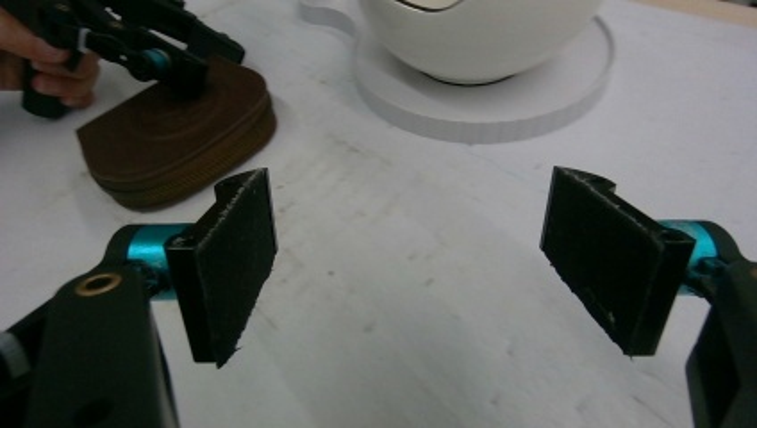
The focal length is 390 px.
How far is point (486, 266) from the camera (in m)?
0.169
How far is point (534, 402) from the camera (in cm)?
13.5
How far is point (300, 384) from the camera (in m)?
0.148
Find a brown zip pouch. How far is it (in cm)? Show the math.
Location: (166, 141)
Edges: (97, 181), (265, 88)
Apparent span = √((265 - 97)² + (181 - 88)²) = 192 px
Actual span ≈ 10.2 cm
Distance = focal length · actual span / apparent span = 390 · 10.2 / 192 = 20.7 cm
